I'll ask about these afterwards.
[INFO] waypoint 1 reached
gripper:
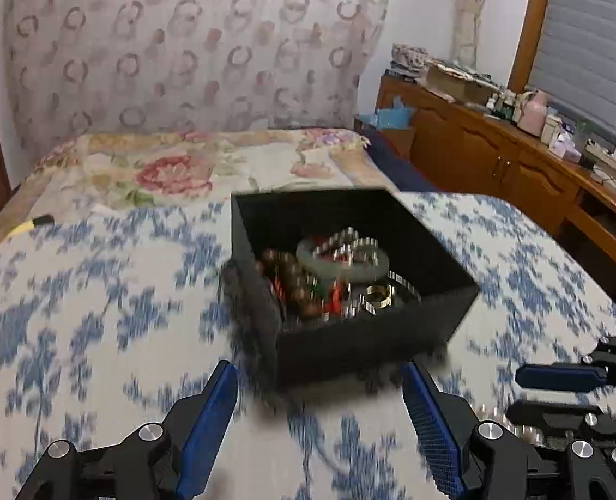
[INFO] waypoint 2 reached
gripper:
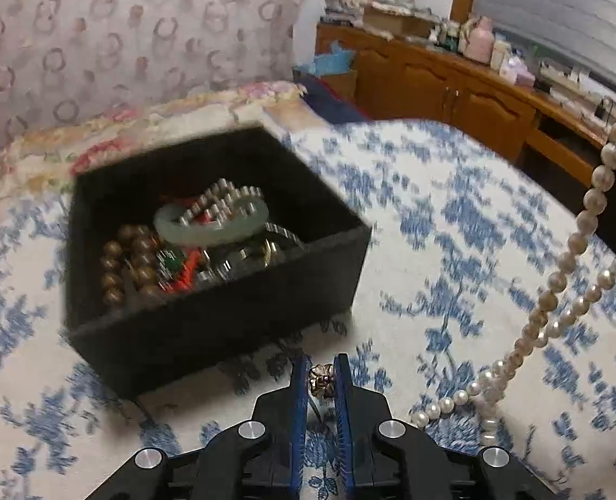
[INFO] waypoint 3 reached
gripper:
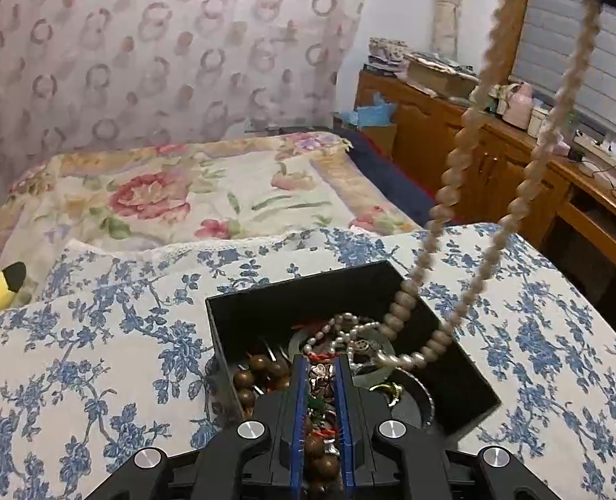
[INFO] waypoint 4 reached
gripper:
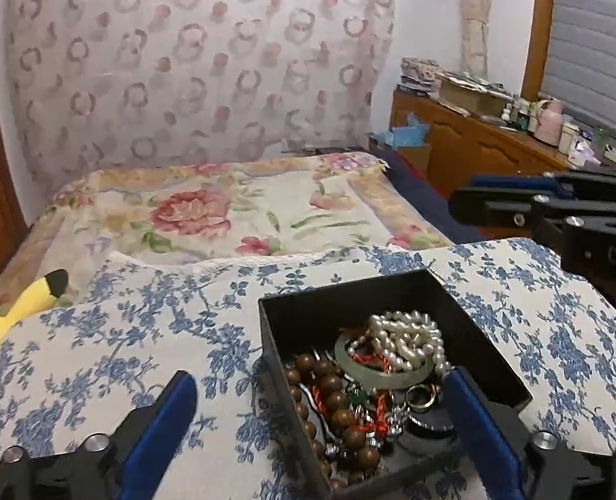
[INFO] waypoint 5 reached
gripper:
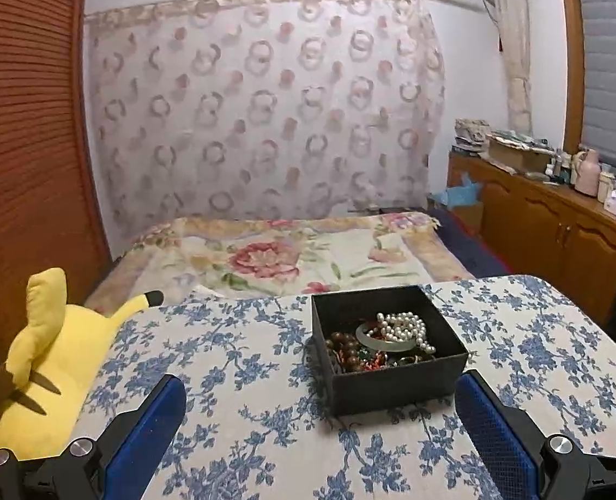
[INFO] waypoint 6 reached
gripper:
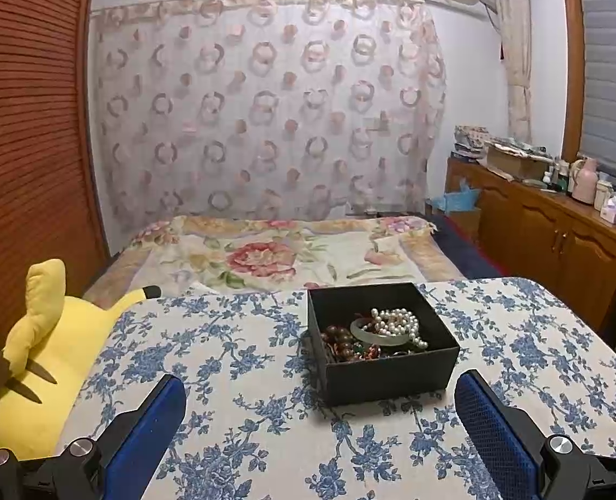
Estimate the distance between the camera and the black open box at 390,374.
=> 28cm
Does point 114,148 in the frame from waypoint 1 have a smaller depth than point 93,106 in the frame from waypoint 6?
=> Yes
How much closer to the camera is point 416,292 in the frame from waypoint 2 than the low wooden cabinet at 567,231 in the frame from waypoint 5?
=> 103cm
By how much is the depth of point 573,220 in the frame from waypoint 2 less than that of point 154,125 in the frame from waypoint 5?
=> 159cm
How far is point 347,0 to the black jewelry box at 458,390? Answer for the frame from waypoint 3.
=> 219cm
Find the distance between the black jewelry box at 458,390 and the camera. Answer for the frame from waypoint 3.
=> 18cm
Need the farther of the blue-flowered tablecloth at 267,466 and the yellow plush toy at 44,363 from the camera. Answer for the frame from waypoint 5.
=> The yellow plush toy
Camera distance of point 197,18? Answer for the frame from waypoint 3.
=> 143cm
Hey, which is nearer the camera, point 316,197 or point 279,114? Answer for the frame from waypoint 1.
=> Point 316,197
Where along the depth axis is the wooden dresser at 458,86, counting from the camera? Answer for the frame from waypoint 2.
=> 123cm
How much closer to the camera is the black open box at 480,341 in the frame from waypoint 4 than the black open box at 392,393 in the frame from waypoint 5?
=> 8cm
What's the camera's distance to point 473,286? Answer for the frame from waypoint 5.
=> 48cm
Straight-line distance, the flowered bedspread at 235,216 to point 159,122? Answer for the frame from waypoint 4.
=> 116cm
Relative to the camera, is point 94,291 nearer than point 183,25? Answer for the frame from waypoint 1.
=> Yes
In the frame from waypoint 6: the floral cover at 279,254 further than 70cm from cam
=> Yes
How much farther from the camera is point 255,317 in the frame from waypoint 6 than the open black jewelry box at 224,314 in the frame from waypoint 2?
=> 30cm
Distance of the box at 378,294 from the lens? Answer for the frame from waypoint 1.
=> 24cm
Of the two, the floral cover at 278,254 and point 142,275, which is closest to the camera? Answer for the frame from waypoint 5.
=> Point 142,275
